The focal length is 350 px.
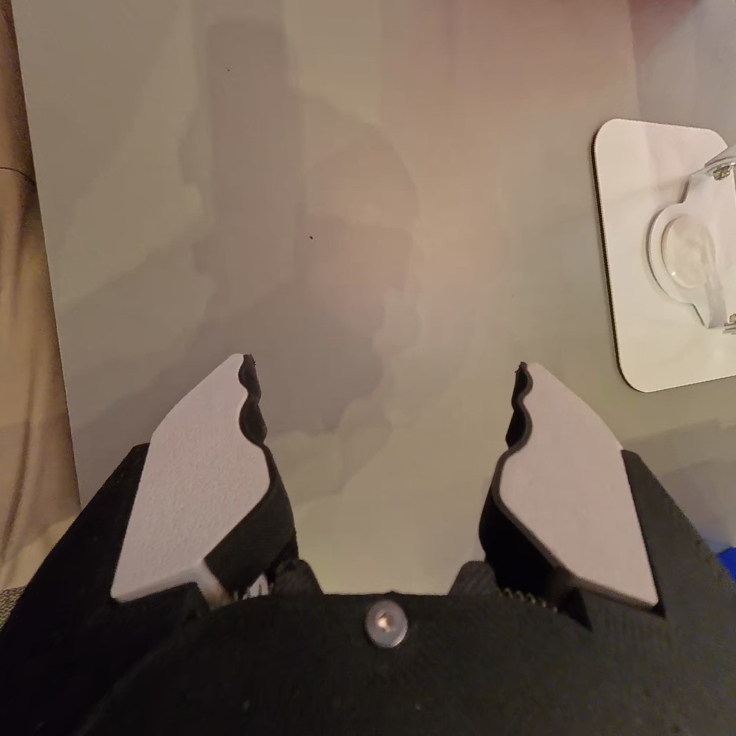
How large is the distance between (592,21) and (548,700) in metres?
0.44

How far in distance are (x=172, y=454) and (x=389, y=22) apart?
30.4 cm

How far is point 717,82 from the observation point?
0.33 metres

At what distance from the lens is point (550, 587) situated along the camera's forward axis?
0.193 feet

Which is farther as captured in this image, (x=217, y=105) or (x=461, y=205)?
(x=461, y=205)

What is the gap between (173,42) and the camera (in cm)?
21.0

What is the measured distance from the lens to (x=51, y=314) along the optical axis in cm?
19.4

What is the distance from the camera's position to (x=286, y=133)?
0.732ft

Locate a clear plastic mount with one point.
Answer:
(672,254)

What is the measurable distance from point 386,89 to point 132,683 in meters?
0.30

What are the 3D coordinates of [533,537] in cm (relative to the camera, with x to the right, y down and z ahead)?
(3.1, 3.2, 6.2)

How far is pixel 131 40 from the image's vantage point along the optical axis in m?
0.20

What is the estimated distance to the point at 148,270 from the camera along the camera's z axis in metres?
0.20

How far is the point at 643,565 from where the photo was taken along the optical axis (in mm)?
57

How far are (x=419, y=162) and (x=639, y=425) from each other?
0.892ft

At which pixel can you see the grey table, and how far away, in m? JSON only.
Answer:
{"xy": [283, 191], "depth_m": 0.220}

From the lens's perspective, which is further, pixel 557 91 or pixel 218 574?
pixel 557 91

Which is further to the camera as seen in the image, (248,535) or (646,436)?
(646,436)

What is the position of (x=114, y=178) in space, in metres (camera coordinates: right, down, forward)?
(-0.134, -0.099, 0.198)
